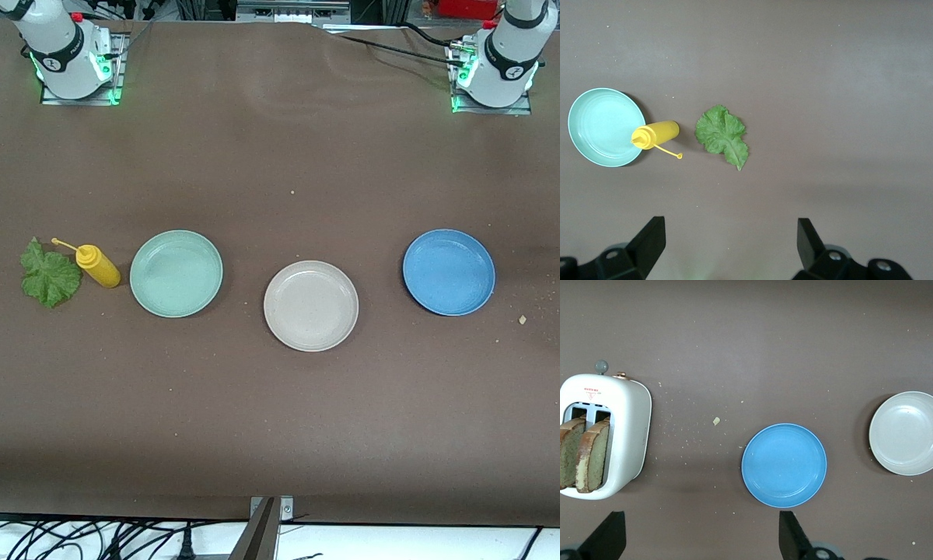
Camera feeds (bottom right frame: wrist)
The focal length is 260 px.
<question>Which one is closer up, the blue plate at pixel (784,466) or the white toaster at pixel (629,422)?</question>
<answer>The white toaster.</answer>
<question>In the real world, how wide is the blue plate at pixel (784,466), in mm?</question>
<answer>198mm.</answer>
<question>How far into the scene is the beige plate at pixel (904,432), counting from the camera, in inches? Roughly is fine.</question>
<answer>24in.</answer>
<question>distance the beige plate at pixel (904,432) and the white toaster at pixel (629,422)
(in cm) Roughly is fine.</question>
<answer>62cm.</answer>
